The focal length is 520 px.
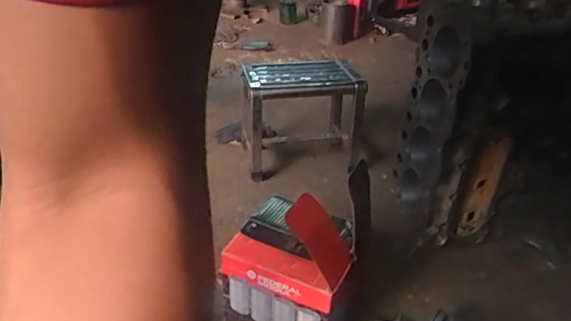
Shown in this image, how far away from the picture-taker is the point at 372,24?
8.282 feet

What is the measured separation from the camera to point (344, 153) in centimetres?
136.0

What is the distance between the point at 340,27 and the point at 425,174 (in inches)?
53.57

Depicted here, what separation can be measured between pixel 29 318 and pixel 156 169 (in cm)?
7.2

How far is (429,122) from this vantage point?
104.4 cm

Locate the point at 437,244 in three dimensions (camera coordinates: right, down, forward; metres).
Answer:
(0.326, 0.179, 1.102)

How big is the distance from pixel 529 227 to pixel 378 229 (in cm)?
32.6

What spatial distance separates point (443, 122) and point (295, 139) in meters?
0.578

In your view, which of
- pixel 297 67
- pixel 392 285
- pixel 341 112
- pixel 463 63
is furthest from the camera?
pixel 341 112

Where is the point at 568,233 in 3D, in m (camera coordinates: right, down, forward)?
(0.591, 0.152, 1.070)

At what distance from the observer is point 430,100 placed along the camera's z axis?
40.81 inches

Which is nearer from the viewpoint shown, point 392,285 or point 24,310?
point 24,310

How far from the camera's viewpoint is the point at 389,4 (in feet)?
9.160

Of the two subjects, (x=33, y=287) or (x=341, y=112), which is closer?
(x=33, y=287)

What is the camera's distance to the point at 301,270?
2.647 feet

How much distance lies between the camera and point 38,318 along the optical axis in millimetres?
188

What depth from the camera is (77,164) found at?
7.02 inches

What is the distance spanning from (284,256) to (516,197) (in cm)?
55.5

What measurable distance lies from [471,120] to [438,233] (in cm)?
24.7

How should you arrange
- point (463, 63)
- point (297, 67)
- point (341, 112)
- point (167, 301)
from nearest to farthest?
point (167, 301)
point (463, 63)
point (297, 67)
point (341, 112)

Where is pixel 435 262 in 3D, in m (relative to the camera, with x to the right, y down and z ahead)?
(0.319, 0.216, 1.096)

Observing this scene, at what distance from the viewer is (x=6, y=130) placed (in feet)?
0.594
